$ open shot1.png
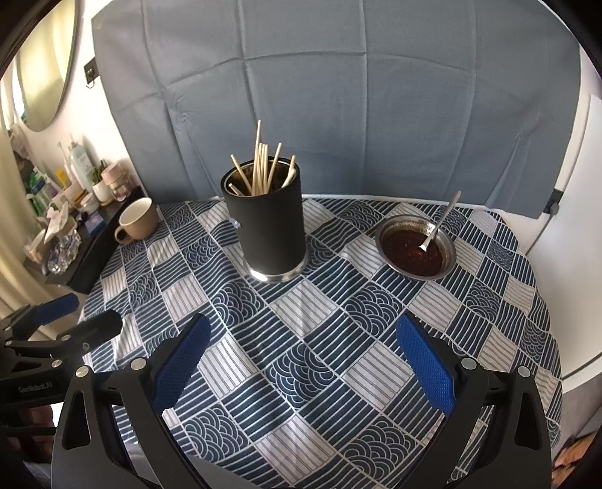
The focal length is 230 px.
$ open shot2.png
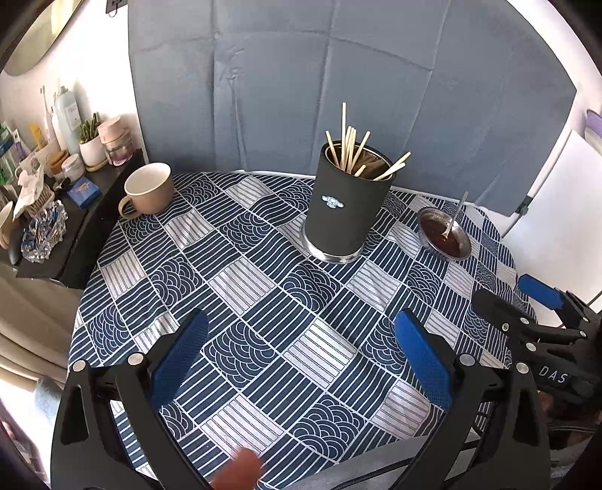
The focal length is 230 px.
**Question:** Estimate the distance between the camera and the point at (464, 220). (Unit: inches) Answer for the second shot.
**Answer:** The depth at the point at (464, 220) is 20.6 in.

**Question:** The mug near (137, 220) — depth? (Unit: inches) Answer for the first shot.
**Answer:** Along the camera's viewing axis, the mug near (137, 220) is 16.5 in out.

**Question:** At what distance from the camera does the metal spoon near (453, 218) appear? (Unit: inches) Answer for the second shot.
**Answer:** The metal spoon near (453, 218) is at a depth of 17.6 in.

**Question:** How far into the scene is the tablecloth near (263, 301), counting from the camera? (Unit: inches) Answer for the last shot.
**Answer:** Seen from the camera, the tablecloth near (263, 301) lies at a depth of 12.5 in.

